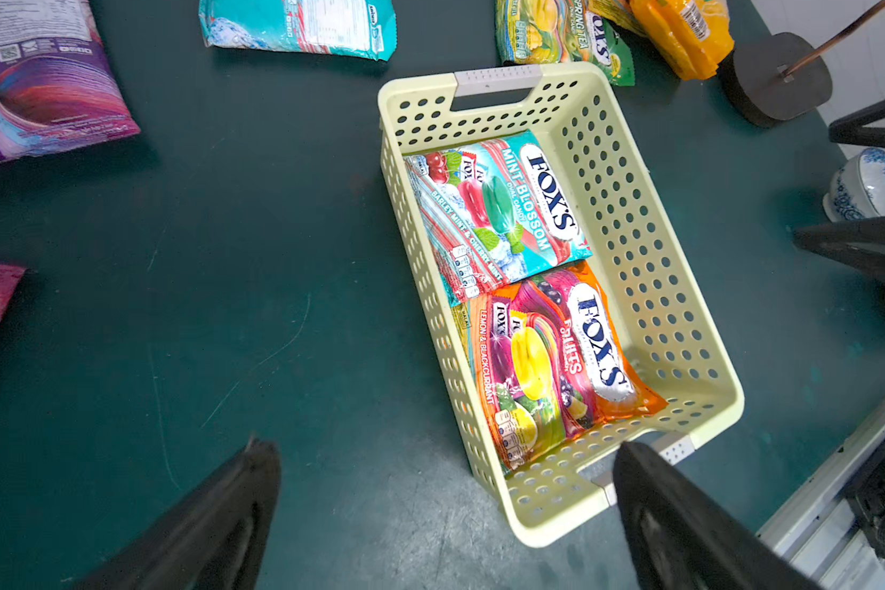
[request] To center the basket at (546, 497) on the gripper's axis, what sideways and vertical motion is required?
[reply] 0.063 m to the right / 0.139 m down
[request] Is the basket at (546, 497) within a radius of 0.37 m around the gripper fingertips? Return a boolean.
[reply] True
